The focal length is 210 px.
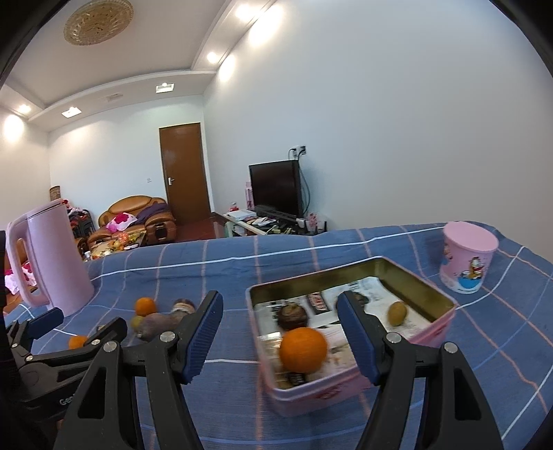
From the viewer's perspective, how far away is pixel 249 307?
211 millimetres

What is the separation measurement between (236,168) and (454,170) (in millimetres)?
2646

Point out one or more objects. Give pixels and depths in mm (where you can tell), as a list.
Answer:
- dark fruit (292, 315): 228 mm
- pink tin (442, 294): 176 mm
- pink cartoon cup (468, 256)
- green fruit (396, 313): 204 mm

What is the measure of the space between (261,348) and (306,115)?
1.68 m

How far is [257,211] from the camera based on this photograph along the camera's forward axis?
2.17 meters

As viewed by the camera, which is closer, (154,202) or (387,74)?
(387,74)

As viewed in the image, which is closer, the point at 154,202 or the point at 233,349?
the point at 233,349

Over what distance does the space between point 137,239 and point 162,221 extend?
44.82 inches

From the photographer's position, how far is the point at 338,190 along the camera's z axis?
4.602ft

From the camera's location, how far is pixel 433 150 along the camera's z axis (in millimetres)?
757

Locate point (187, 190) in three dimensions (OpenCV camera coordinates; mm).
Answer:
(-1871, -970, 3983)

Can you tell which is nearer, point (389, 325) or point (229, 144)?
point (389, 325)

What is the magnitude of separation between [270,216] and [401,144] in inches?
51.15

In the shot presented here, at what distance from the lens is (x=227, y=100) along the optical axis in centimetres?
260.8

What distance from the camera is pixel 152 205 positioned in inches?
126.31

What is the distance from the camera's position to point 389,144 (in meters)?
0.97

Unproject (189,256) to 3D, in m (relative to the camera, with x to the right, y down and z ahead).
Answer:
(-0.154, 0.031, 0.343)

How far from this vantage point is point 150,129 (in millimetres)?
3266
